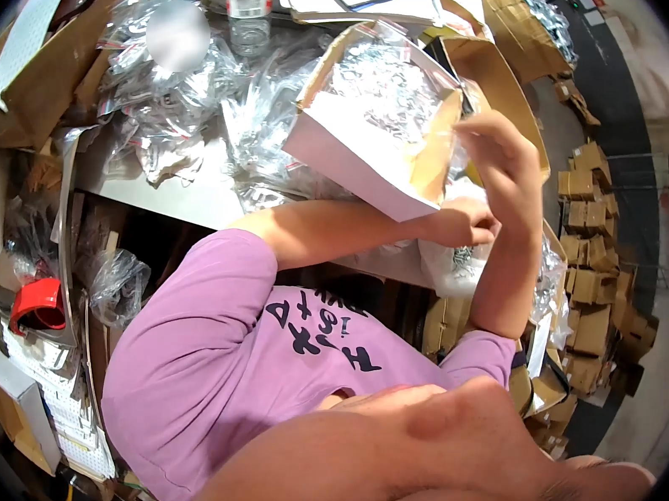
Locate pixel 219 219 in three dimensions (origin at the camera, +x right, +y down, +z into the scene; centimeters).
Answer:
(-16.2, -4.4, 34.0)

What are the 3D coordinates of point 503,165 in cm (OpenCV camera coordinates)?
(14.7, -7.4, 18.2)

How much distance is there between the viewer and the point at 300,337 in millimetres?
265

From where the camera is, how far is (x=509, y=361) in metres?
0.269

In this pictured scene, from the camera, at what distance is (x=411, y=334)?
2.439ft

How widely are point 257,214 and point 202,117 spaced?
6.71 inches

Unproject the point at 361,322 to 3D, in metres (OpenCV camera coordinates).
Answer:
(0.037, 0.098, 0.344)

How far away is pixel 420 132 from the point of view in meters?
0.309

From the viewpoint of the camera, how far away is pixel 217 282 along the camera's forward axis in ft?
0.642

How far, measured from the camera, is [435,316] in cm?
64.6

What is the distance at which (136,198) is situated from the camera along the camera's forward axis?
295 millimetres

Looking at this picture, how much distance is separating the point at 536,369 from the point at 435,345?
0.360 meters

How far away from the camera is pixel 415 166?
297mm

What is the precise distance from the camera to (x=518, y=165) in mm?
168
